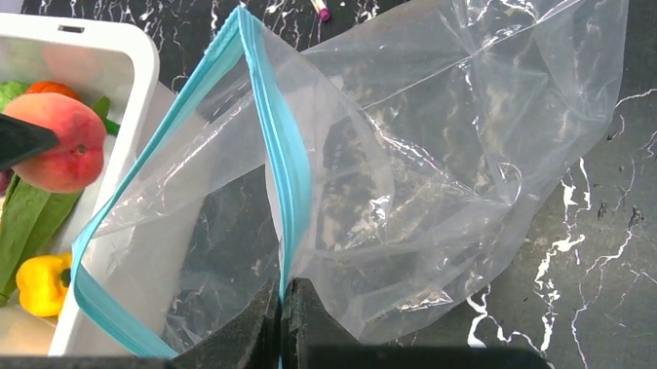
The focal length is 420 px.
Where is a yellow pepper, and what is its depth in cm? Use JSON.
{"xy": [44, 273], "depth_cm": 44.7}
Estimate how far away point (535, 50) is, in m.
0.351
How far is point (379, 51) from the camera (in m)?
0.401
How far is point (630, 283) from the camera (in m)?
0.304
